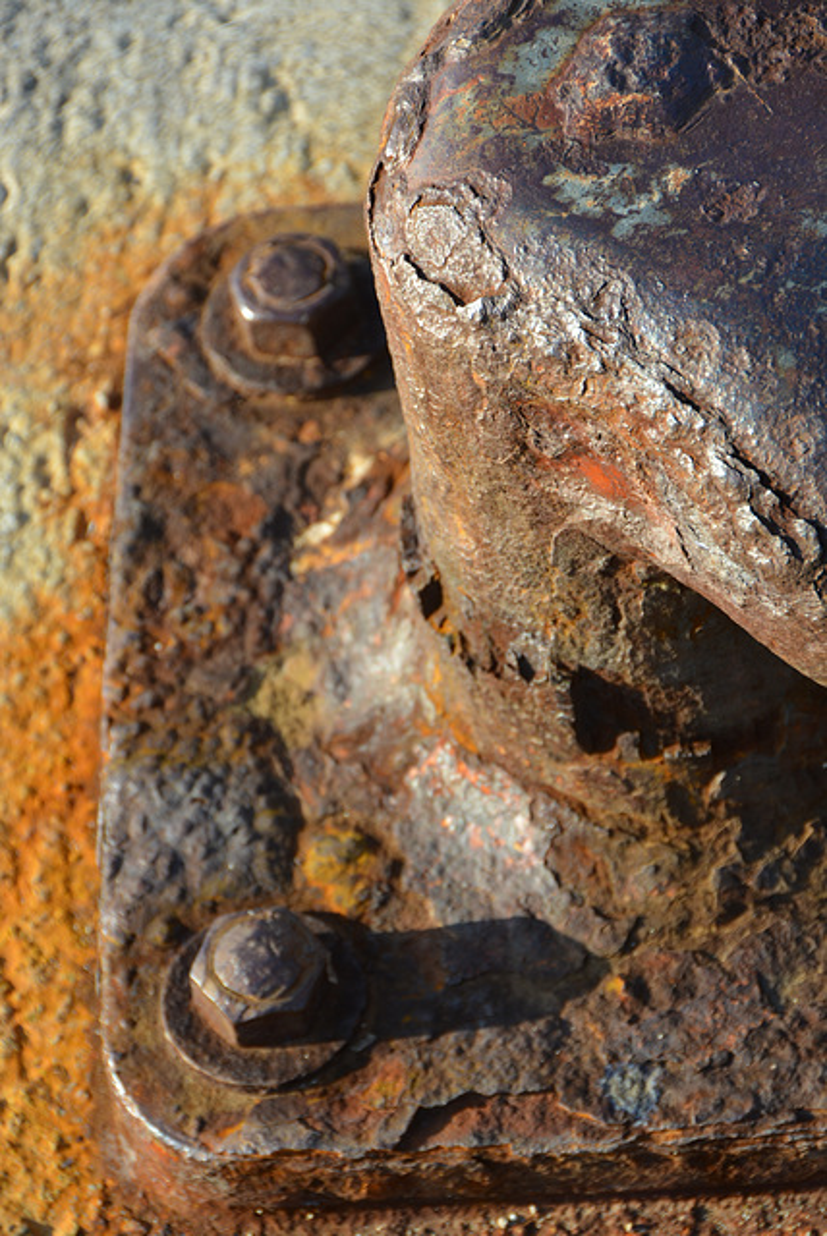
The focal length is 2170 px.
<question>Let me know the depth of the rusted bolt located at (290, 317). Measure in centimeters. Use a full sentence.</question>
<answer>From the lens, the rusted bolt located at (290, 317) is about 48.6cm away.</answer>
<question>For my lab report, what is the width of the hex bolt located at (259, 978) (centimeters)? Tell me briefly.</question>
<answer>The hex bolt located at (259, 978) is roughly 2.8cm across.</answer>
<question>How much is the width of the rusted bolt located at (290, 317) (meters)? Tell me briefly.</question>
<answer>For the rusted bolt located at (290, 317), the width is 0.040m.</answer>
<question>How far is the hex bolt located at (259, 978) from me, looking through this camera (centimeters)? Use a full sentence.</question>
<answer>The hex bolt located at (259, 978) appears at a camera distance of 41.1cm.</answer>
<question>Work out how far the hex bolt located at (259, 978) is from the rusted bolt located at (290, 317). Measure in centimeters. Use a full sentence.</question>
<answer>The hex bolt located at (259, 978) and the rusted bolt located at (290, 317) sit about 15.5cm from each other.</answer>
